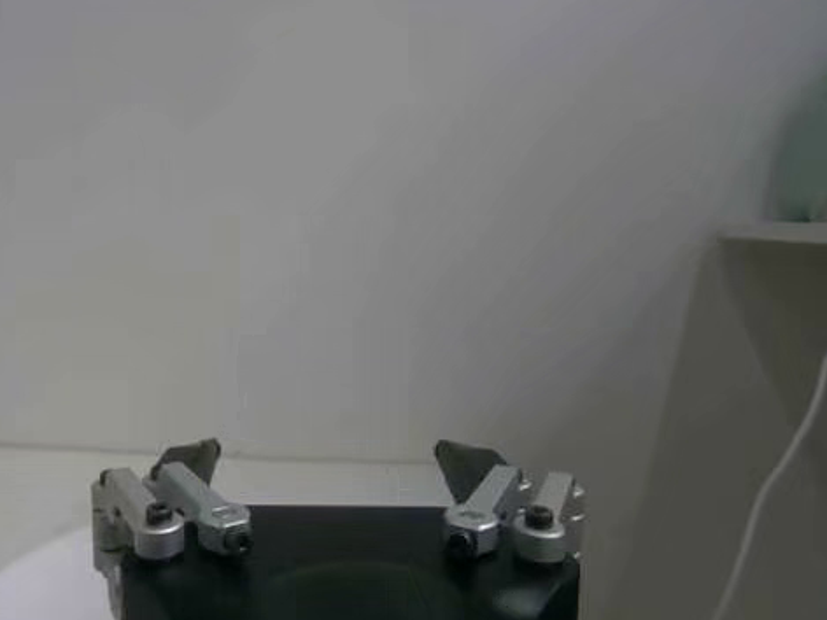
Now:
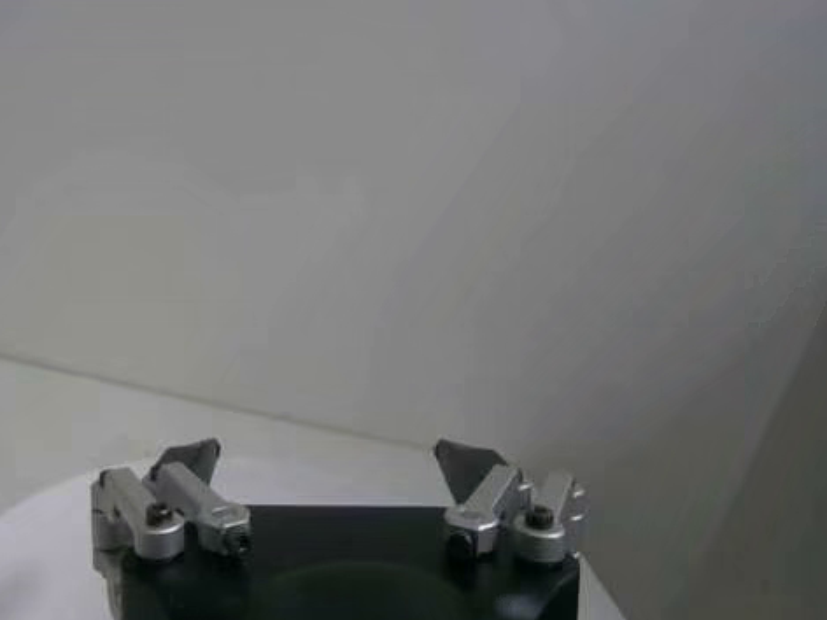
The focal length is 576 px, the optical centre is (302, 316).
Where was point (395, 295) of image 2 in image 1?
[317, 326]
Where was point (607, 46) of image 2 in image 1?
[462, 80]
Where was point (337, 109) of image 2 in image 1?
[235, 168]
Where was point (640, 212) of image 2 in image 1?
[519, 219]
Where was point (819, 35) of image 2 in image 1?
[635, 49]
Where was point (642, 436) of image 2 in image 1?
[561, 416]
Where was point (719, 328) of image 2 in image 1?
[608, 309]
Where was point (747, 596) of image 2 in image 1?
[680, 542]
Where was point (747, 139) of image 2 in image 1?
[597, 142]
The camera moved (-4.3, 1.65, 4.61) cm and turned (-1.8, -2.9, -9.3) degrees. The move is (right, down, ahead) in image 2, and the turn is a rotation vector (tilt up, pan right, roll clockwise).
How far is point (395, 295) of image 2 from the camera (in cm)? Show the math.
Same point in image 1: (317, 326)
Lens distortion: small
With the camera's turn undone = (317, 326) rotated by (1.8, 2.9, 9.3) degrees = (346, 313)
Parallax in x = 346 - 395 = -49 px
Pixels from centre = 346 - 302 = 44 px
Depth = (focal length · move right - pixels from centre · move ahead) / parallax = (576 · (-4.3) - 44 · 4.61) / (-49) = (-2476.8 - 202.84) / (-49) = -2679.64 / (-49) = 54.7 cm
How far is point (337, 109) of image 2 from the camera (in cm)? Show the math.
Same point in image 1: (235, 168)
Lens distortion: small
With the camera's turn undone = (235, 168) rotated by (1.8, 2.9, 9.3) degrees = (290, 143)
Parallax in x = 290 - 337 = -47 px
Pixels from centre = 290 - 302 = -12 px
Depth = (focal length · move right - pixels from centre · move ahead) / parallax = (576 · (-4.3) - (-12) · 4.61) / (-47) = (-2476.8 - (-55.32)) / (-47) = -2421.48 / (-47) = 51.5 cm
